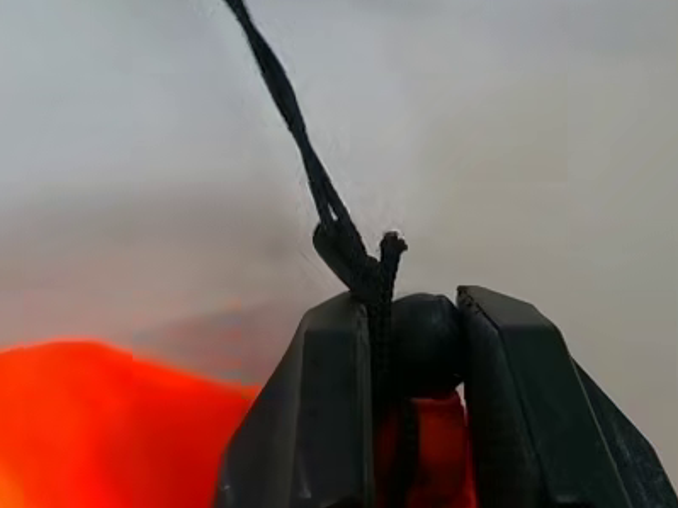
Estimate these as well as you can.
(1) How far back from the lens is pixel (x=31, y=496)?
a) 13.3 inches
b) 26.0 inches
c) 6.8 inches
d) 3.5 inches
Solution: d)
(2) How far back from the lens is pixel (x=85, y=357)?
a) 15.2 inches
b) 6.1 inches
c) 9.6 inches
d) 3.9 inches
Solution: d)
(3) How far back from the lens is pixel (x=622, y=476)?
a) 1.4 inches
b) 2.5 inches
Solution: b)
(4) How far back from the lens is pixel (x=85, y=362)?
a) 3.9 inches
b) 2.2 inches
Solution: a)
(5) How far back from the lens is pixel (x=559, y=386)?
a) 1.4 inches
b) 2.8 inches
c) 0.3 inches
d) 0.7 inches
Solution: b)
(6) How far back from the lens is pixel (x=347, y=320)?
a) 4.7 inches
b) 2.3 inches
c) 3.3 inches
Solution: c)
